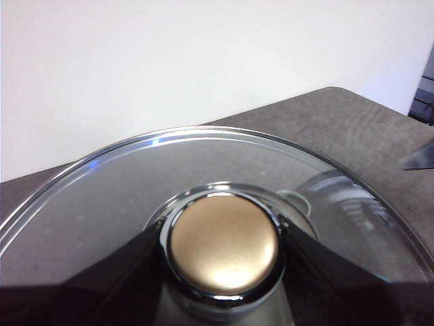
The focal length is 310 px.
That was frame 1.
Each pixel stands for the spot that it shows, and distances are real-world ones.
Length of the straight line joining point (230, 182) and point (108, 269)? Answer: 0.111 m.
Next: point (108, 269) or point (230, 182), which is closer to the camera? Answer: Point (108, 269).
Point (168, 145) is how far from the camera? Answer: 0.199 m.
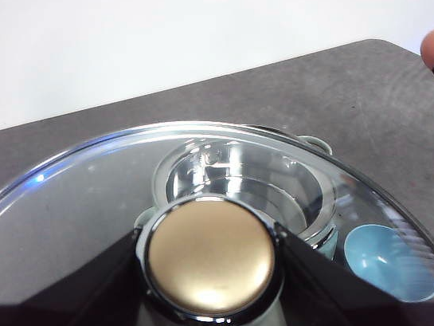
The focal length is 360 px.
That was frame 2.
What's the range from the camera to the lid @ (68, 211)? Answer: 0.183 m.
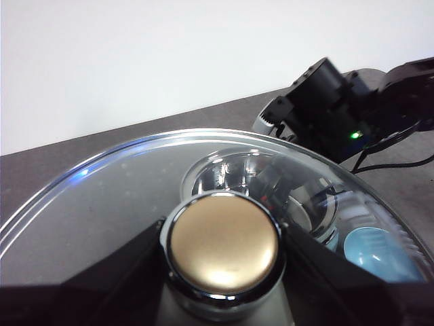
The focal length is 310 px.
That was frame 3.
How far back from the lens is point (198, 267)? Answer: 0.091 m.
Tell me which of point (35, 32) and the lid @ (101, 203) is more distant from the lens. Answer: Point (35, 32).
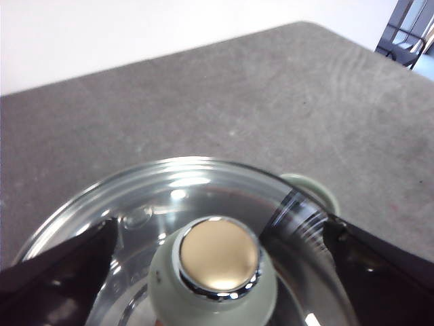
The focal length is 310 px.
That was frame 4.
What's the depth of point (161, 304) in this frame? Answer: 0.157 m.
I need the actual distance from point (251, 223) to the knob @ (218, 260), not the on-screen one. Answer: 0.120 m.
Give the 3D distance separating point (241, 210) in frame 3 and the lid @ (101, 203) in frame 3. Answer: 0.100 m.
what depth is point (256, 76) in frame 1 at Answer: 0.943 m.
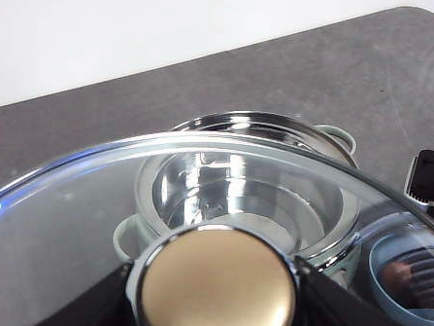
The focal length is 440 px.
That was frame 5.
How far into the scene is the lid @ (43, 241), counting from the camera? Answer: 0.179 m.
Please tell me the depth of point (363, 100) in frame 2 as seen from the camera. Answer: 0.863 m.
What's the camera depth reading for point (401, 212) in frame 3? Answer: 0.596 m.
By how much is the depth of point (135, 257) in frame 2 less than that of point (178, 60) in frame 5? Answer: 0.838 m.
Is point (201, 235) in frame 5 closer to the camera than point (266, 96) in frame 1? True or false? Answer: True.
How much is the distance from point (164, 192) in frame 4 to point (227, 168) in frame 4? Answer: 0.058 m.
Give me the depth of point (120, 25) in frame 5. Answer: 0.842 m.
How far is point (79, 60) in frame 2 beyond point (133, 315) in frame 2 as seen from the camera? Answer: 0.682 m.
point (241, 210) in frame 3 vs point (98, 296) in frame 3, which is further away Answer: Point (241, 210) in frame 3.
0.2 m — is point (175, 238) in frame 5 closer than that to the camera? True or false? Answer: True.
